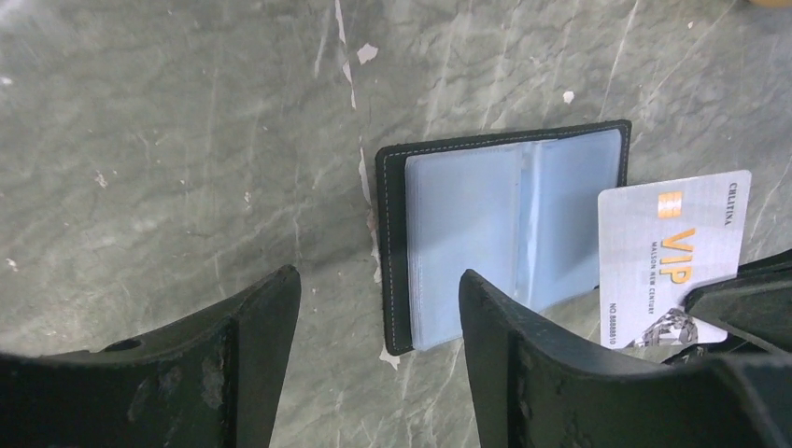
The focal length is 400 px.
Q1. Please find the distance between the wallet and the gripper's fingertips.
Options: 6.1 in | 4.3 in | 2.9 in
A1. 2.9 in

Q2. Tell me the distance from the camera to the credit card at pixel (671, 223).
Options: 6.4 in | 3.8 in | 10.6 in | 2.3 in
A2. 6.4 in

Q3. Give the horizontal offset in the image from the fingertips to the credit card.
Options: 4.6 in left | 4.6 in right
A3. 4.6 in right

